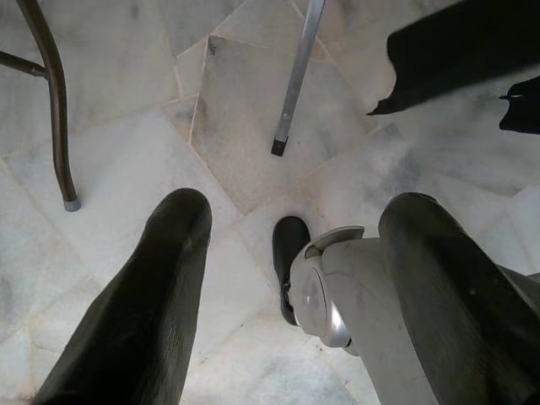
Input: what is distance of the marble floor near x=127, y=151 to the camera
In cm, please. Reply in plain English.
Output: The marble floor near x=127, y=151 has a depth from the camera of 58.4 cm.
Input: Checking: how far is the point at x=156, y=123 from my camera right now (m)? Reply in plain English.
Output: In this image, the depth of the point at x=156, y=123 is roughly 0.587 m.
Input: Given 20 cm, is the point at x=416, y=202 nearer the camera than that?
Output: Yep
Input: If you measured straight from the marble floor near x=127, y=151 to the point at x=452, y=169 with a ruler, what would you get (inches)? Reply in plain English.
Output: The distance separating the marble floor near x=127, y=151 and the point at x=452, y=169 is roughly 22.7 in.
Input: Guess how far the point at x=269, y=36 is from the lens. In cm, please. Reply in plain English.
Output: From where the picture was taken, the point at x=269, y=36 is about 59.9 cm away.
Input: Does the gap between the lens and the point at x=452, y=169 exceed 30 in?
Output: Nope
